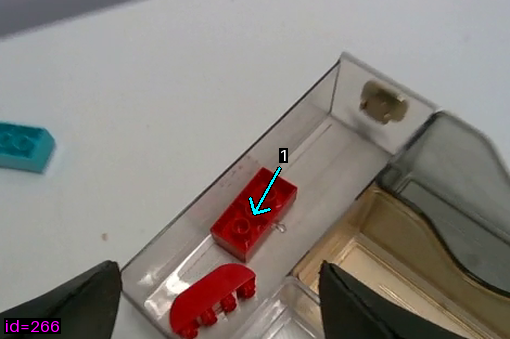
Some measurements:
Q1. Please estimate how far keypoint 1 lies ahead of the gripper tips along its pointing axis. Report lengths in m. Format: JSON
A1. {"value_m": 0.120}

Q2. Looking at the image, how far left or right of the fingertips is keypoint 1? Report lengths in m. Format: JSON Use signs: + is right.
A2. {"right_m": 0.018}

